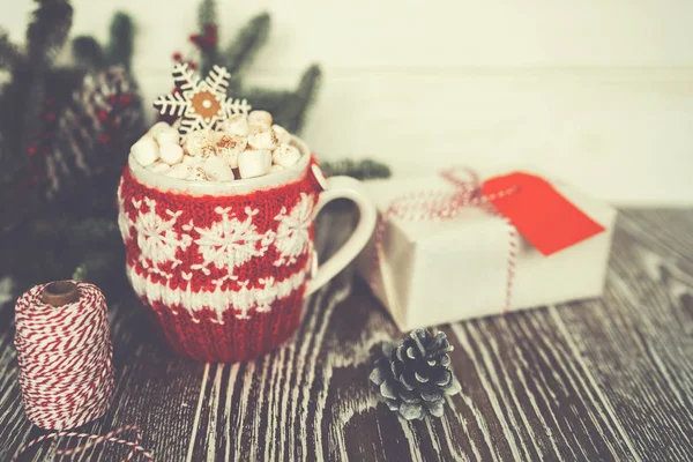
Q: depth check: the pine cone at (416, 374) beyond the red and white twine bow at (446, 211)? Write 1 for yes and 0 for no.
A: 0
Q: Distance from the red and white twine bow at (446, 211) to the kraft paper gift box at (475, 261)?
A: 3.3 centimeters.
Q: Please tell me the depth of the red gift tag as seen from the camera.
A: 49.5 centimeters.
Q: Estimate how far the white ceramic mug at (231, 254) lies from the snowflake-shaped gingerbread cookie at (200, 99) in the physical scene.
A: 8.7 centimeters.
